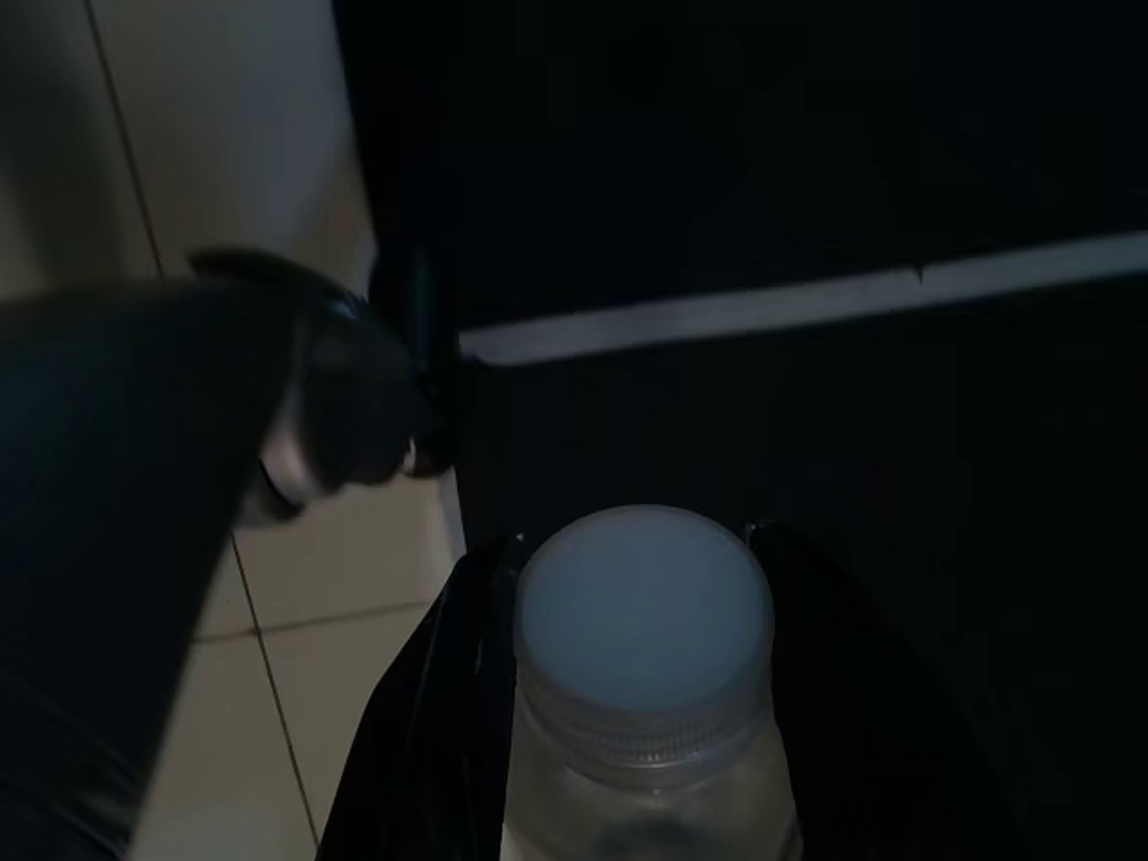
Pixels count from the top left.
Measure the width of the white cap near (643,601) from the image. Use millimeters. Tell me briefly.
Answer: Width-wise, the white cap near (643,601) comes in at 30 millimeters.
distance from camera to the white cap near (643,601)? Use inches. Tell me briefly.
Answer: Along the camera's viewing axis, the white cap near (643,601) is 3 inches out.
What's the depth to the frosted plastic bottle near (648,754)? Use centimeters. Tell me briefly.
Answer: Looking through the camera, the frosted plastic bottle near (648,754) is about 8 centimeters away.
